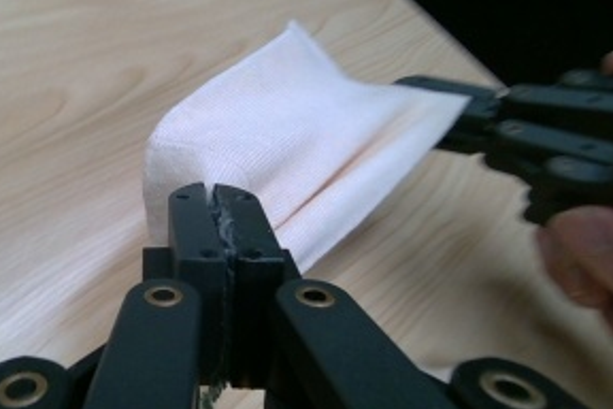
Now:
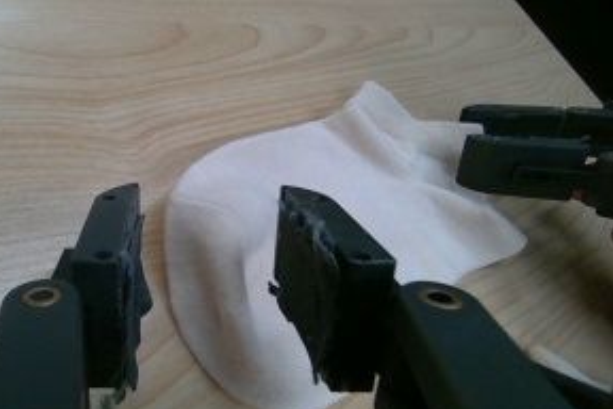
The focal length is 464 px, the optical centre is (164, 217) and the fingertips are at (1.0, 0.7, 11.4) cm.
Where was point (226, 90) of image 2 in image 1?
[22, 170]
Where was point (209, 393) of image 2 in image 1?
out of view
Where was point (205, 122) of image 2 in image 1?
out of view
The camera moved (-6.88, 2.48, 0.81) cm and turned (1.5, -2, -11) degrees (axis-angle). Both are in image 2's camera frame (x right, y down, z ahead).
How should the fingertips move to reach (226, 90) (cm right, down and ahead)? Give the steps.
Match in image 1: (22, 170)
Lens distortion: small
With the camera's turn undone = (22, 170) rotated by (-1.5, 2, 11) degrees = (50, 158)
Shift in x = 50 - 226 = -176 px
Pixels from centre = 50 - 164 = -114 px
Depth = (focal length × move right - pixels from centre × move ahead) / shift = (464 × (-6.88) - (-114) × 0.81) / (-176) = (-3192.32 - (-92.34)) / (-176) = -3099.98 / (-176) = 17.6 cm
Right of the camera = (x - centre x) × depth / focal length = (226 - 164) × 17.6 / 464 = 2.4 cm
Down from the camera = (y - centre y) × depth / focal length = (90 - 217) × 17.6 / 464 = -4.8 cm
From the fingertips = (right, down, depth) - fingertips = (2.4, -4.8, 17.6) - (1.0, 0.7, 11.4) = (1.4, -5.5, 6.2) cm
Would closing now pinch that exact spot? no
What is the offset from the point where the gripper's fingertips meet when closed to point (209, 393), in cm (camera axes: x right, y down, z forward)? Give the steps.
Match in image 1: out of view, so can't triangulate
Estimated depth ≈ 11.7 cm
Right of the camera = (x - centre x) × depth / focal length = (209 - 164) × 11.7 / 464 = 1.1 cm
Down from the camera = (y - centre y) × depth / focal length = (393 - 217) × 11.7 / 464 = 4.4 cm
From the fingertips = (right, down, depth) - fingertips = (1.1, 4.4, 11.7) - (1.0, 0.7, 11.4) = (0.1, 3.7, 0.3) cm
Would closing now pinch that exact spot? no
